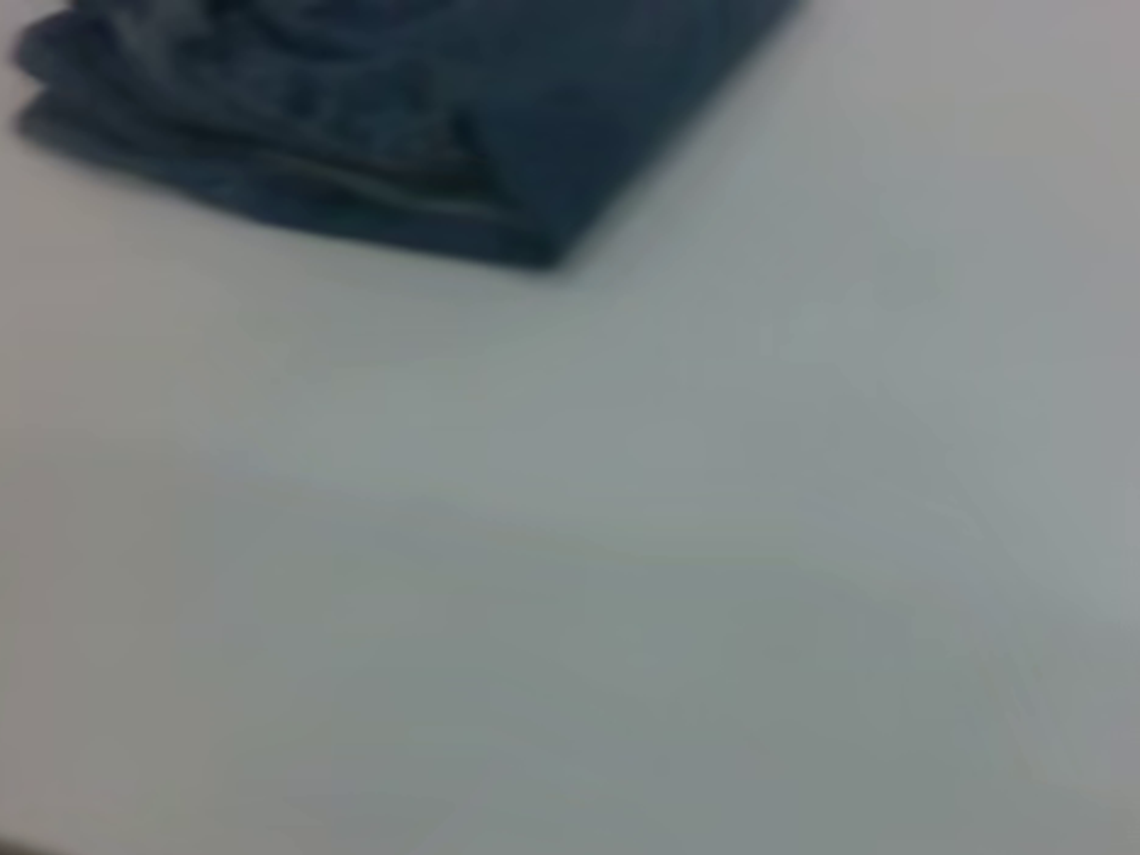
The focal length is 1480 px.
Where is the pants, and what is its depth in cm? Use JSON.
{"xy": [390, 98], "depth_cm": 54.2}
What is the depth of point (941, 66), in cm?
59.9
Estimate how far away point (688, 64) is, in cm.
58.0
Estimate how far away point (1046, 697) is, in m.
0.453
